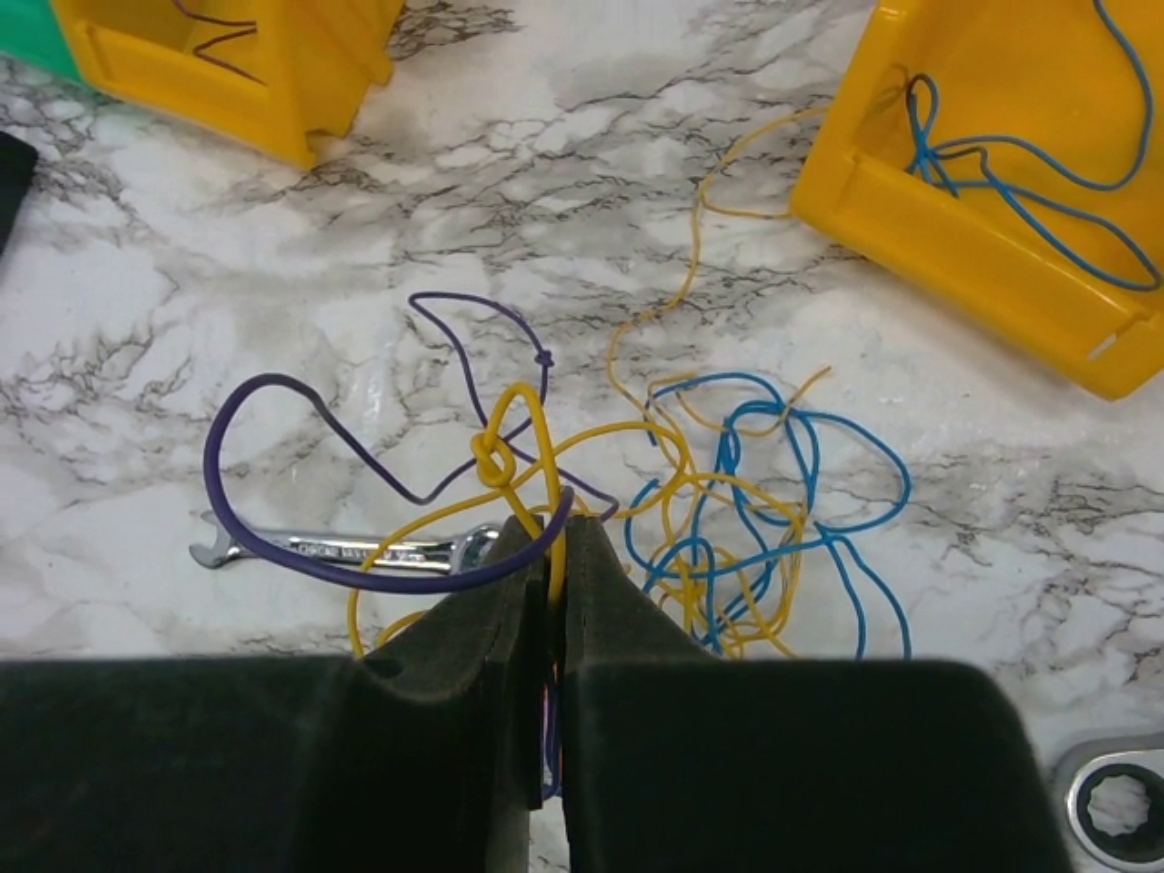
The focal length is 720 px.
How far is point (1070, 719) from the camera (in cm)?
23.0
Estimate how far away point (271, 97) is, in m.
0.27
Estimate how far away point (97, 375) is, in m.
0.33
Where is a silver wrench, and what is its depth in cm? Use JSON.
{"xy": [462, 553], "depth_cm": 27.9}
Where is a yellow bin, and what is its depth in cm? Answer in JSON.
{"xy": [297, 59], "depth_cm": 26.3}
